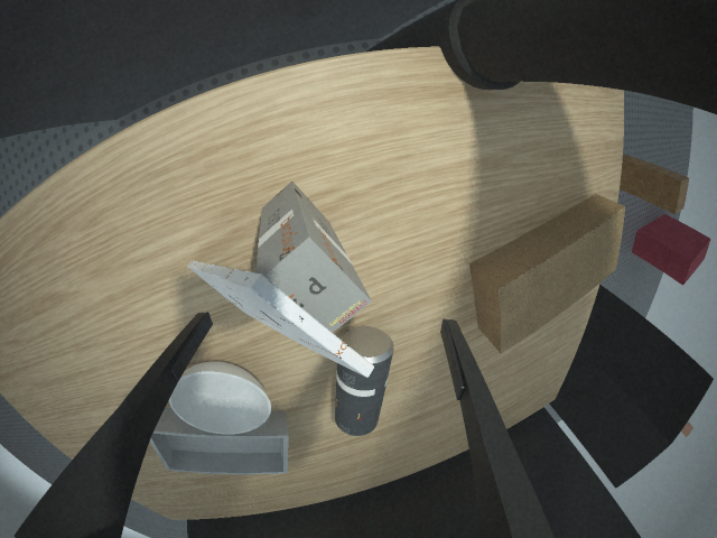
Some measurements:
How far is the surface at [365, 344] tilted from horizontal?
90 deg.
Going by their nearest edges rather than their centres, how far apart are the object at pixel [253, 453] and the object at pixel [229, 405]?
0.007 metres.
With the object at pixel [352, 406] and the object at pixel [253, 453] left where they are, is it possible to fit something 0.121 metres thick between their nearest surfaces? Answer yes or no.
No.
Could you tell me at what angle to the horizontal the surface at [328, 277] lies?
0 deg.
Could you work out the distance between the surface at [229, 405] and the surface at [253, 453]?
0.134 metres.
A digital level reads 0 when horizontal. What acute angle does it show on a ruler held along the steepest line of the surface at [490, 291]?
90 deg.
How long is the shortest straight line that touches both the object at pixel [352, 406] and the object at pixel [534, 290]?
0.108 metres.
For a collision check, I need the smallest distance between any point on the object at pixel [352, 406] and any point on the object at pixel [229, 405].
0.071 metres.
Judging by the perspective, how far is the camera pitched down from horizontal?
58 deg.
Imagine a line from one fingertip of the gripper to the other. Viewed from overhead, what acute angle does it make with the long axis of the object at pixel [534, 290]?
20 deg.
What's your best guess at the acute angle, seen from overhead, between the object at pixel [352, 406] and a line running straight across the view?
85 deg.
